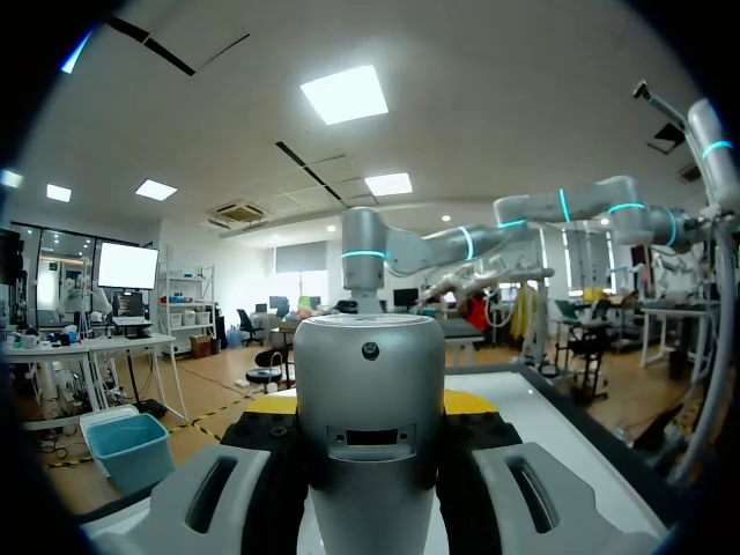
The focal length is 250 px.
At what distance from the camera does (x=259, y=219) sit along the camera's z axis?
13.909 feet

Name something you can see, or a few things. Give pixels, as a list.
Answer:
- probe (370, 428)

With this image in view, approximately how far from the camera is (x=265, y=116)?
5.361ft

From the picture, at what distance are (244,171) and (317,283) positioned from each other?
3.242 metres

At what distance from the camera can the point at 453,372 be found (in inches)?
29.30

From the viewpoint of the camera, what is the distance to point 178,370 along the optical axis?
254.4 cm

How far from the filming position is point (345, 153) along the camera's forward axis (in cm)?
246.4

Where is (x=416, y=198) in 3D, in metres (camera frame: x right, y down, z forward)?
(0.682, -1.450, 3.841)

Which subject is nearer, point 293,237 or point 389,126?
point 389,126

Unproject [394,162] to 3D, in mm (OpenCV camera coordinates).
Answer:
(234, -1502, 2710)

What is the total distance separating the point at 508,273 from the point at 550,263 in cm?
387.9

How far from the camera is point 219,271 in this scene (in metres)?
4.653

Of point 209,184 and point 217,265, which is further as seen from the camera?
point 217,265

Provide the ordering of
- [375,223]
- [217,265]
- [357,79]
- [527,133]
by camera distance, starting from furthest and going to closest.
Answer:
[217,265] → [527,133] → [357,79] → [375,223]

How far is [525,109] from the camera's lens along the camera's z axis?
148.1 cm

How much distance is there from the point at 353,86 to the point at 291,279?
4.690 meters

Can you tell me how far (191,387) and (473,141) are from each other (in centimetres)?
423.4

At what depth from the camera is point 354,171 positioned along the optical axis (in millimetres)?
2917
